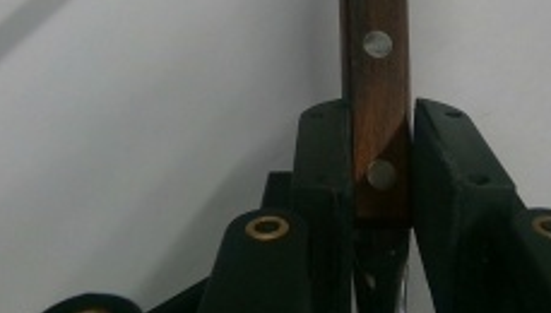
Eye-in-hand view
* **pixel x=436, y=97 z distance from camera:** 131 millimeters.
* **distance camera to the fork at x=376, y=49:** 90 millimeters.
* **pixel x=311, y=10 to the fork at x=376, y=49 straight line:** 56 millimeters.
